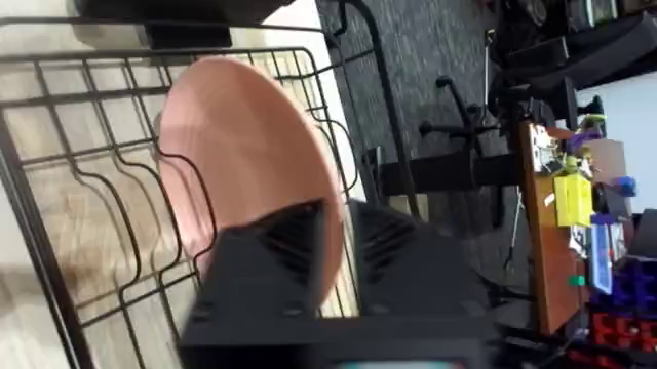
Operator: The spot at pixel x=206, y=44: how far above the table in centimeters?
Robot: approx. 3.2 centimeters
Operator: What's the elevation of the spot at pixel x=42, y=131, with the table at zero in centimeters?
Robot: approx. 0.0 centimeters
